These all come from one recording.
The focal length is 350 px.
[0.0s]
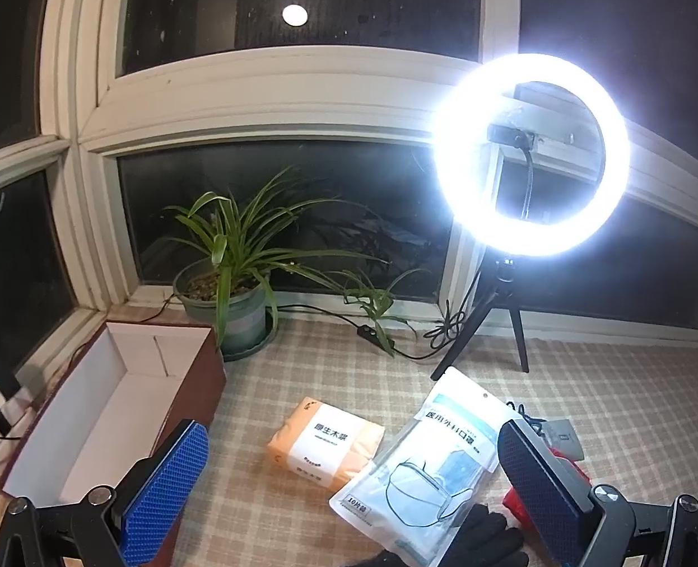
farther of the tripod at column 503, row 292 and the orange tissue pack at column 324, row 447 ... tripod
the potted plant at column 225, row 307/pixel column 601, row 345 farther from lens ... pixel column 601, row 345
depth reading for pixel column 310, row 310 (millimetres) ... 628
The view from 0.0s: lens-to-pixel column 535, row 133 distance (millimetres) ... 418
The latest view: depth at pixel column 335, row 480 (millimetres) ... 304
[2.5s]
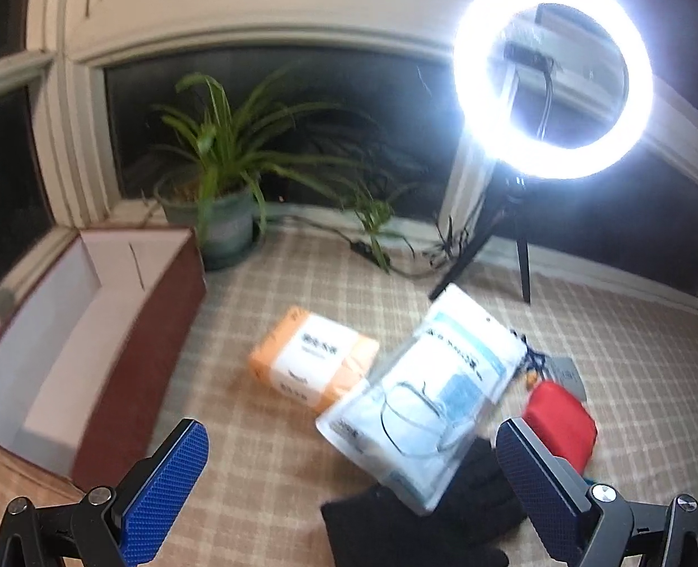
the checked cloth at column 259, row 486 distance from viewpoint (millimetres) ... 252
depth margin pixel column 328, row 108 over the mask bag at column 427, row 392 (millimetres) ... 180
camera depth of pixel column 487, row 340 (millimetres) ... 375
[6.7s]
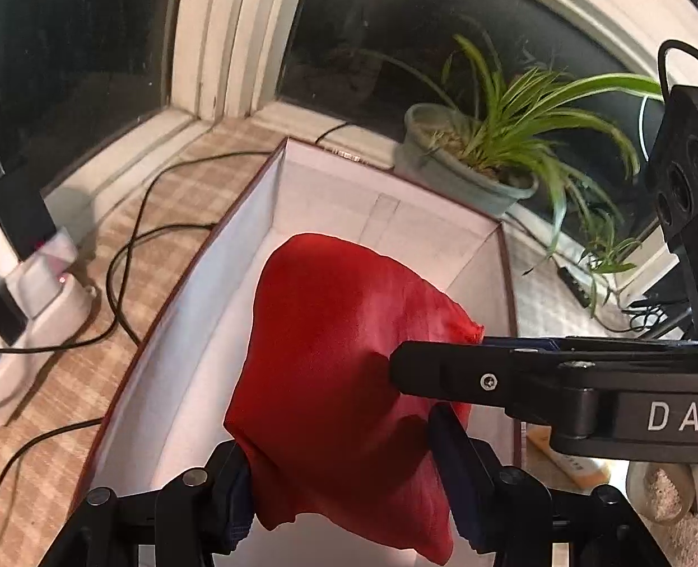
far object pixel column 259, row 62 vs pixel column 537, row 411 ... pixel column 259, row 62
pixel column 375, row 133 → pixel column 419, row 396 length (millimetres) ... 441
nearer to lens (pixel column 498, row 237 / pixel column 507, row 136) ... pixel column 498, row 237
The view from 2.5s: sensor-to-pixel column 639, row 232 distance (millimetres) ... 553
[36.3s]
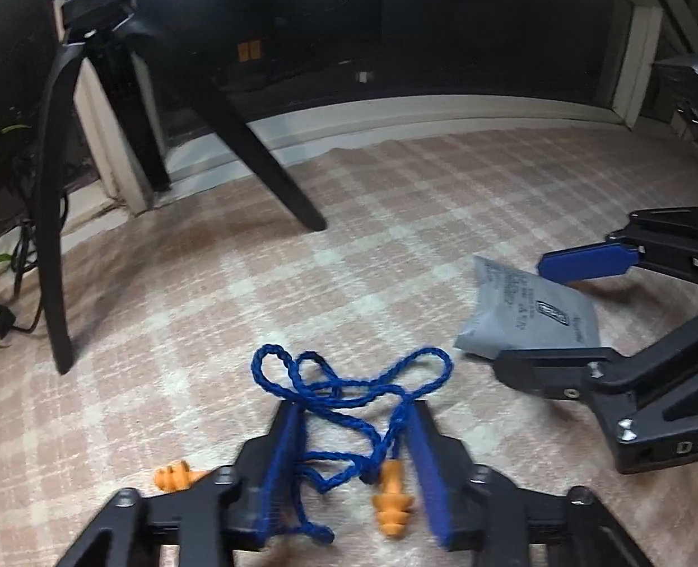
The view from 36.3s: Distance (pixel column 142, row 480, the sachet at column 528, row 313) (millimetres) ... 183
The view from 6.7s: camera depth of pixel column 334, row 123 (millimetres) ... 454
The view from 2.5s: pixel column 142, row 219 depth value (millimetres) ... 560
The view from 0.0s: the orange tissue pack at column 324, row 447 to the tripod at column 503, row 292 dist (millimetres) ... 319
